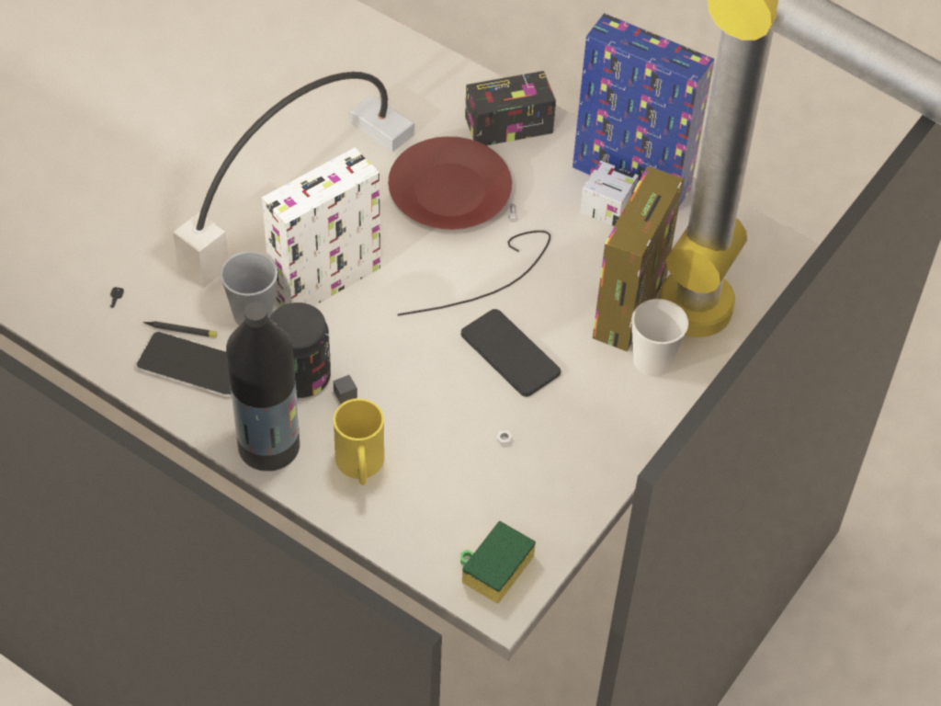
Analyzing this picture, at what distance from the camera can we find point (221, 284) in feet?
9.548

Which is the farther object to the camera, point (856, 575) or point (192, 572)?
point (856, 575)

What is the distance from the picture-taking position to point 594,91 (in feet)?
9.568

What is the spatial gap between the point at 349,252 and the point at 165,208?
1.103 feet

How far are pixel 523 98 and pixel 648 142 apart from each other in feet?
0.770

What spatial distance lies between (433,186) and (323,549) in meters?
0.770

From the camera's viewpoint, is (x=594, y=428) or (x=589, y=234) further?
(x=589, y=234)

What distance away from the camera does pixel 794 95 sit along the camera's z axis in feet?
13.649

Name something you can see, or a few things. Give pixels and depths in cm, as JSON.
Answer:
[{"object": "bottle", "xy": [263, 391], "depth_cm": 255.8}]

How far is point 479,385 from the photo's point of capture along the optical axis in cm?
281.2

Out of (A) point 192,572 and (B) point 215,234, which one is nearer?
(A) point 192,572

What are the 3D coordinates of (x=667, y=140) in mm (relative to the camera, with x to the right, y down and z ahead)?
(297, -320, 2909)

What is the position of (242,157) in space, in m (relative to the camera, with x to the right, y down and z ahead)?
(-0.362, -0.310, 3.064)

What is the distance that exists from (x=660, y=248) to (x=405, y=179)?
0.460 meters

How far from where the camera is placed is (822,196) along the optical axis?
13.090 feet

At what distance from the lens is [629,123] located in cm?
292.7

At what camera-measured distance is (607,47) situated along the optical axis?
283.3cm

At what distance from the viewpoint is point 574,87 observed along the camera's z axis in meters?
4.154
